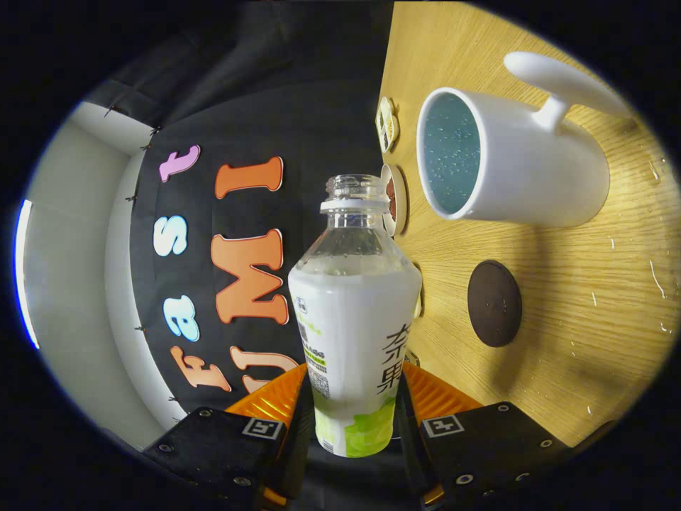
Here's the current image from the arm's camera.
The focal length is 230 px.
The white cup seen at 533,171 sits 6cm from the camera.
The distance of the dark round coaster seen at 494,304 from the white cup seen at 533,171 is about 18cm.
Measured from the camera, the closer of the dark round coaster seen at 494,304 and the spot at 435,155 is the spot at 435,155.
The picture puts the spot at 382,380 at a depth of 9cm.
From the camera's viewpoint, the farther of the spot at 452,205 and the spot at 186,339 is the spot at 186,339.
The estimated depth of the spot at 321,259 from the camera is 9cm.
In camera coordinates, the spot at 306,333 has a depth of 10cm.
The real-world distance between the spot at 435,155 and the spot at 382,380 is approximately 13cm.
